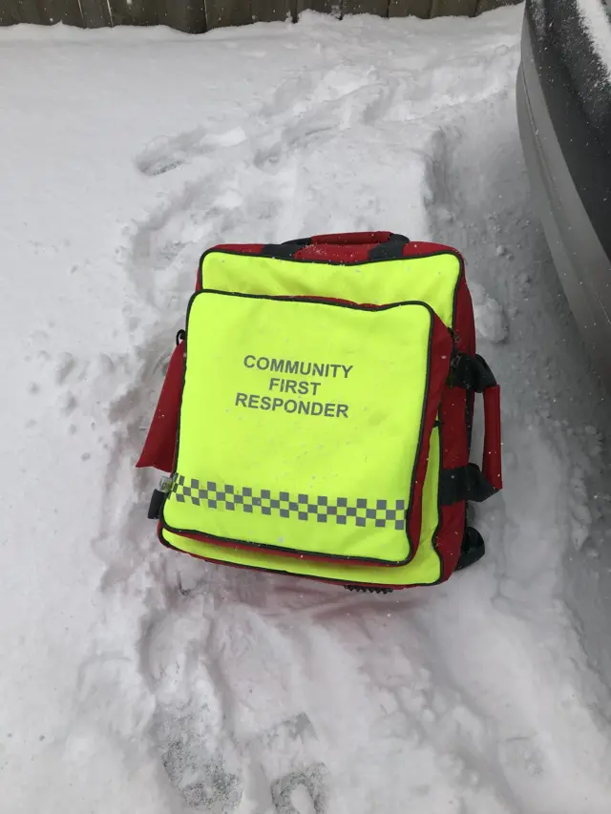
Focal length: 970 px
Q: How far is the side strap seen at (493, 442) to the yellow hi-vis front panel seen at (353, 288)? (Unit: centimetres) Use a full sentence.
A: The estimated distance from the yellow hi-vis front panel seen at (353, 288) to the side strap seen at (493, 442) is 27 cm.
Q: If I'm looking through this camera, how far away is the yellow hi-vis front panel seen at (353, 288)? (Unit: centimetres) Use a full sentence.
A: The estimated depth of the yellow hi-vis front panel seen at (353, 288) from the camera is 127 cm.
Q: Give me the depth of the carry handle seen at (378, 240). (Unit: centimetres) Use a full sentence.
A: In camera coordinates, the carry handle seen at (378, 240) has a depth of 138 cm.
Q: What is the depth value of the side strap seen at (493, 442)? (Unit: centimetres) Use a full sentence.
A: In this image, the depth of the side strap seen at (493, 442) is roughly 126 cm.
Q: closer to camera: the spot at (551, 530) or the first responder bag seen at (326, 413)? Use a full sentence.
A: In this photo, of the spot at (551, 530) and the first responder bag seen at (326, 413), the one closer to the camera is the first responder bag seen at (326, 413).
